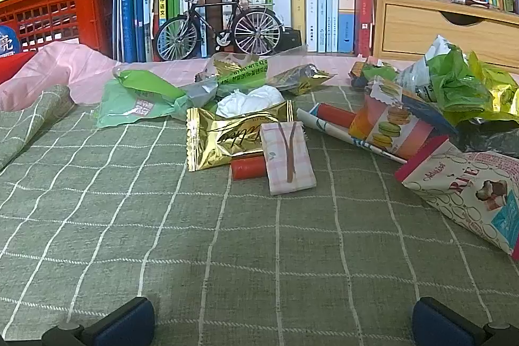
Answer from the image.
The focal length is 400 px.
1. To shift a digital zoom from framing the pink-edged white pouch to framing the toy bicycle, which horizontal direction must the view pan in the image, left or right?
Left.
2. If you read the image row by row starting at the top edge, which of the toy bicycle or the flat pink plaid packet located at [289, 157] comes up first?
The toy bicycle.
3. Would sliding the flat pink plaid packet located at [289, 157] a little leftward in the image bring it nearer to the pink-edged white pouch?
No.
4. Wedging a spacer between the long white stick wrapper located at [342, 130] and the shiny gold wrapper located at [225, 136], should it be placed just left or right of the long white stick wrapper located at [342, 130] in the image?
Left.
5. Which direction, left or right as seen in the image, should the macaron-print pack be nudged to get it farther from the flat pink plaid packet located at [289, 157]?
Right.
